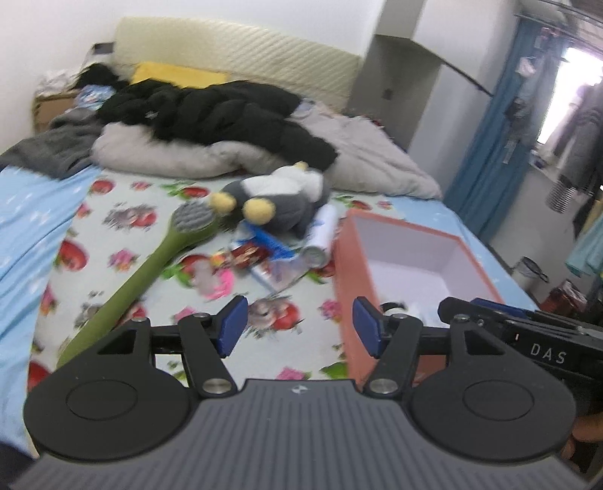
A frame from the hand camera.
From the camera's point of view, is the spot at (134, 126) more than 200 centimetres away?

No

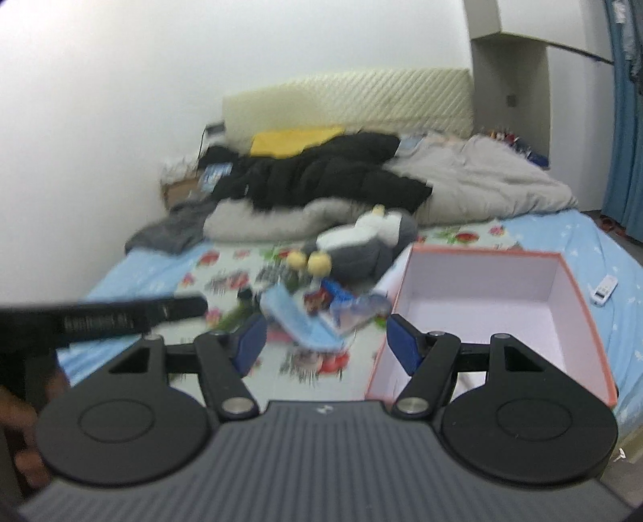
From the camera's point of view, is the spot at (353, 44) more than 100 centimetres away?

Yes

